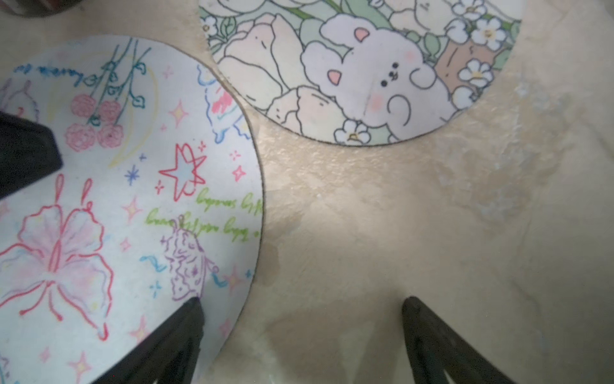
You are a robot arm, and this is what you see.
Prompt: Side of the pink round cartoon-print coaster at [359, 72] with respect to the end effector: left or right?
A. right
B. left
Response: A. right

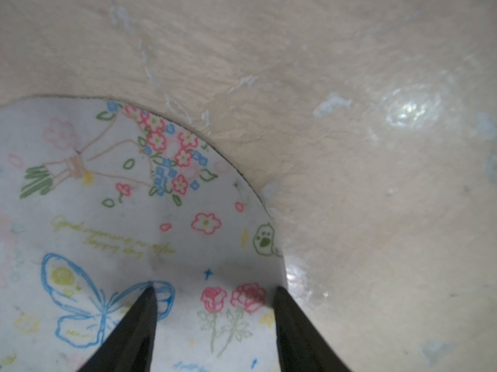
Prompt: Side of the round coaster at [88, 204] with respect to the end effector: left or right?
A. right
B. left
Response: B. left

